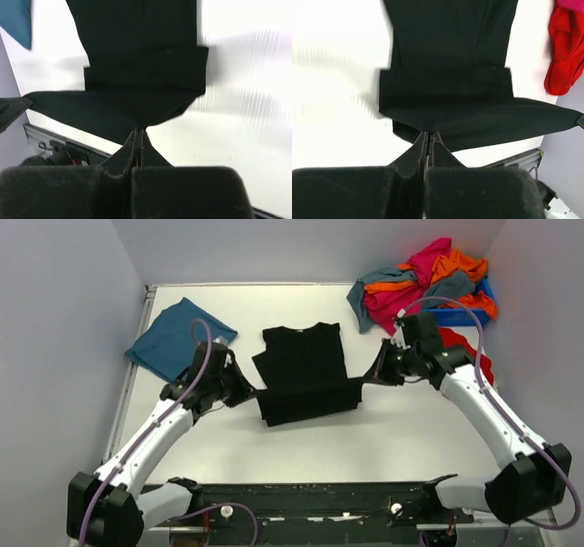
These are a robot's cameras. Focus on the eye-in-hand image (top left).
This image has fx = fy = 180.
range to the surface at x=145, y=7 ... 27.3 cm.
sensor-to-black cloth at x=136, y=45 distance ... 30.6 cm.
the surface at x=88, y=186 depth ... 3.3 cm.
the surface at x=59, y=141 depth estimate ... 59.7 cm.
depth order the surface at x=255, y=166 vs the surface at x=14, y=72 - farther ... The surface at x=14, y=72.
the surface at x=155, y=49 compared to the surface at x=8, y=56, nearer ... The surface at x=155, y=49.
